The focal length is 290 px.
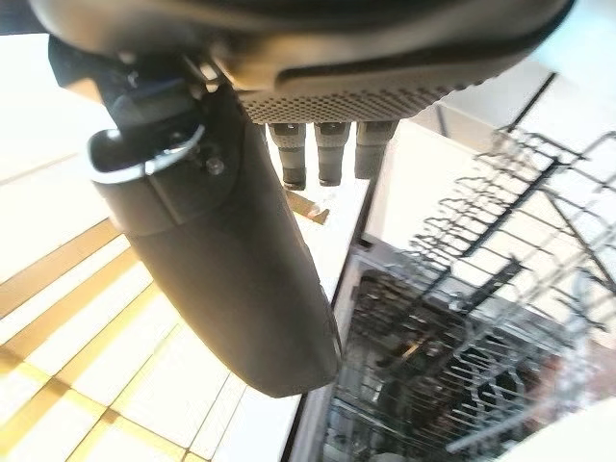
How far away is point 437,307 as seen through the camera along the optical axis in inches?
21.91

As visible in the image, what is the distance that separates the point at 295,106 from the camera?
7.3 cm

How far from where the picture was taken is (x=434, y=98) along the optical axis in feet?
0.227

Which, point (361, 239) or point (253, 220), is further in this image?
point (361, 239)

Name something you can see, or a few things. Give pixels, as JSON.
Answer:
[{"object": "wire rack", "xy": [462, 366]}]

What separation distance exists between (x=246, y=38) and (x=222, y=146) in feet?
0.057

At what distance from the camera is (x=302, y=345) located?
3.11 inches

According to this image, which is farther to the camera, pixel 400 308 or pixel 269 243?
pixel 400 308

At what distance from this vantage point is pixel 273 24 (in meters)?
0.044

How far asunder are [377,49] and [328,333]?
70 mm

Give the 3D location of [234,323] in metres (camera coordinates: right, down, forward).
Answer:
(-0.017, 0.020, 0.069)

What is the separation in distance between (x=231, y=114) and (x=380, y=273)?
537 millimetres

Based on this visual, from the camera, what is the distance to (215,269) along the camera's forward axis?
0.201 feet

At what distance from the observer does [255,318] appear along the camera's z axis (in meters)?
0.070

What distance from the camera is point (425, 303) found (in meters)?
0.559

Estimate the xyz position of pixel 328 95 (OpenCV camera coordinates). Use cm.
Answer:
(0.5, -3.3, 6.6)

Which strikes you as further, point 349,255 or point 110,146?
point 349,255

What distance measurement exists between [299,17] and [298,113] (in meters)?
0.035
